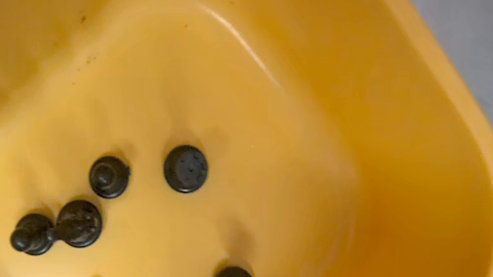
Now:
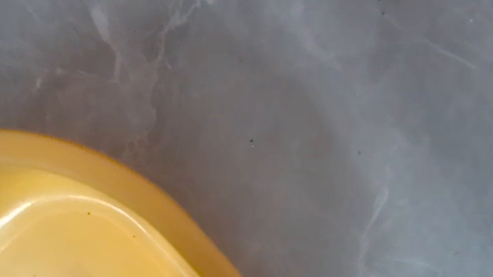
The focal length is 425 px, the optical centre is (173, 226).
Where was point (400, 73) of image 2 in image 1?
out of view
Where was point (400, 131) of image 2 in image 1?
out of view
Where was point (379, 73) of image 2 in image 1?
out of view
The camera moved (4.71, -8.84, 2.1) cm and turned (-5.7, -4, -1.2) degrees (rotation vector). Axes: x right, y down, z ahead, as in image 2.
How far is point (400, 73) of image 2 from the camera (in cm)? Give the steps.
In image 1: out of view, so can't triangulate
Depth by eye ≈ 13.5 cm
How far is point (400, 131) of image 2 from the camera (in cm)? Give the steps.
In image 1: out of view, so can't triangulate
Depth by eye ≈ 13.9 cm
